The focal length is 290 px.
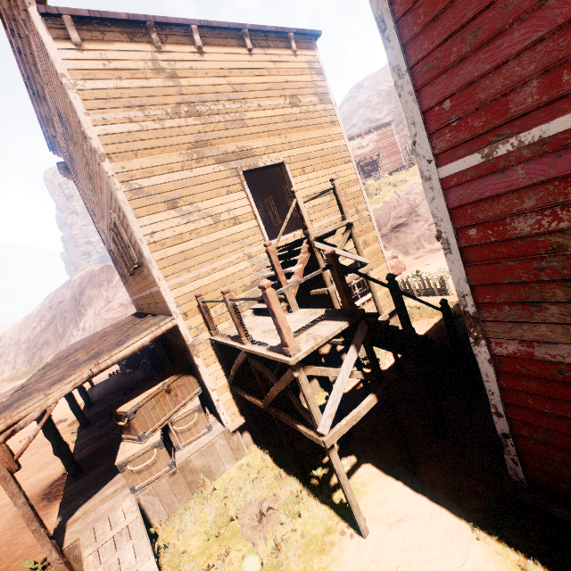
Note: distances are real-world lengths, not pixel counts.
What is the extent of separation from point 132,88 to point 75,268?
83899mm

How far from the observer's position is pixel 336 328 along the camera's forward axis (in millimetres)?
4520

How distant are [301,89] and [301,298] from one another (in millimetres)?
6996

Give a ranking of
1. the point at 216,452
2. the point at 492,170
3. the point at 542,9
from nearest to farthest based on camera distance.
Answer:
the point at 542,9 < the point at 492,170 < the point at 216,452

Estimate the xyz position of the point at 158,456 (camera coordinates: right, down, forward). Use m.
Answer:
(-2.92, 3.93, 6.57)

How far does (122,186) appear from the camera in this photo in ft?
21.6

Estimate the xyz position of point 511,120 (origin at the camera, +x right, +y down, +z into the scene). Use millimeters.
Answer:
(1866, -1358, 2355)

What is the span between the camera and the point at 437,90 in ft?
8.75

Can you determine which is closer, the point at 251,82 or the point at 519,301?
the point at 519,301

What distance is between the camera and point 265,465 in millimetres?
7055

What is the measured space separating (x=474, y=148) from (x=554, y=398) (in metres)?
2.65

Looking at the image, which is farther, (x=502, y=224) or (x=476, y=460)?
(x=476, y=460)

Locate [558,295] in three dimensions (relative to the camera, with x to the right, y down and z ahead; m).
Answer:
(2.45, 0.09, 2.57)

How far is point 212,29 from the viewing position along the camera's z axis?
8.00 metres

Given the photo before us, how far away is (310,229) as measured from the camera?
6.86 meters

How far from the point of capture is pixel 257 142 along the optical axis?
853 centimetres

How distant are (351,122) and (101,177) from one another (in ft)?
264

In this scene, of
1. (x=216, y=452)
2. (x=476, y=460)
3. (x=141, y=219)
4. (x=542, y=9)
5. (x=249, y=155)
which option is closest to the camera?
(x=542, y=9)

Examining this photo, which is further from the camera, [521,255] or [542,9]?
[521,255]

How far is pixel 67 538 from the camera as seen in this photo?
19.2 ft

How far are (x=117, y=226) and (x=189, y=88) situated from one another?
4.16m

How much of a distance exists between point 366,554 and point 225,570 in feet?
8.25

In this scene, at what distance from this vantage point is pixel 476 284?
3.07 metres
